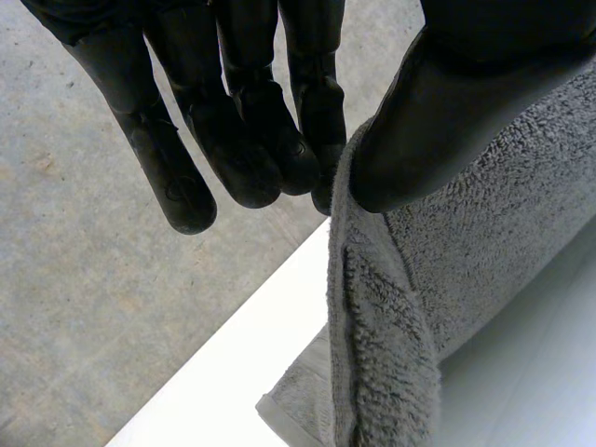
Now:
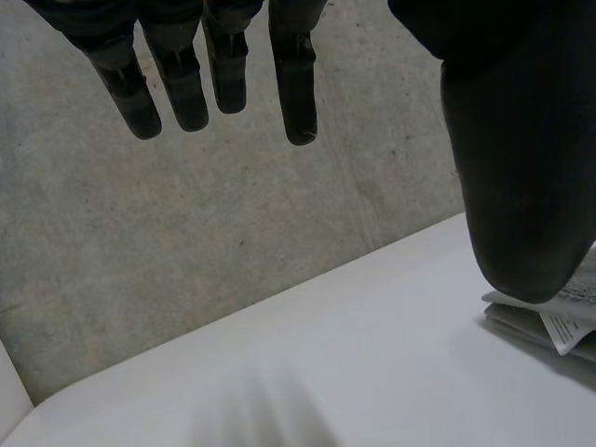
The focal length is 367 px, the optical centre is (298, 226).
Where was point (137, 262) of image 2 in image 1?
[108, 334]
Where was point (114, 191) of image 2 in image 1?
[63, 284]
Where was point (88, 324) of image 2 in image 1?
[85, 405]
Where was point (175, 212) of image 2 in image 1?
[126, 280]
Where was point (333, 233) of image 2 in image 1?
[263, 245]
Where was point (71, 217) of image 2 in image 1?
[32, 322]
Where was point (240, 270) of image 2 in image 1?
[199, 305]
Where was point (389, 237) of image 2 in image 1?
[307, 231]
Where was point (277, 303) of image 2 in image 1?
[241, 319]
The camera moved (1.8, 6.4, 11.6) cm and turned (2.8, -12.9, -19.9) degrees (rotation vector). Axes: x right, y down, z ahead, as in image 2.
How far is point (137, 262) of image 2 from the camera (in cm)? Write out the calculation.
Same point in image 1: (108, 334)
Lens distortion: small
Without the rotation = (108, 334) rotated by (-2.8, 12.9, 19.9) degrees = (175, 290)
Shift in x = 175 − 137 = 38 px
Pixels from centre = 175 − 298 = -123 px
Depth = (focal length × move right − pixels from centre × move ahead) ÷ shift = (367 × 1.8 − (-123) × 11.6) ÷ 38 = (660.6 − (-1426.8)) ÷ 38 = 2087.4 ÷ 38 = 54.9 cm
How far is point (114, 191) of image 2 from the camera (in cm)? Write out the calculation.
Same point in image 1: (63, 284)
Lens distortion: small
Without the rotation = (63, 284) rotated by (-2.8, 12.9, 19.9) degrees = (157, 233)
Shift in x = 157 − 114 = 43 px
Pixels from centre = 157 − 298 = -141 px
Depth = (focal length × move right − pixels from centre × move ahead) ÷ shift = (367 × 1.8 − (-141) × 11.6) ÷ 43 = (660.6 − (-1635.6)) ÷ 43 = 2296.2 ÷ 43 = 53.4 cm
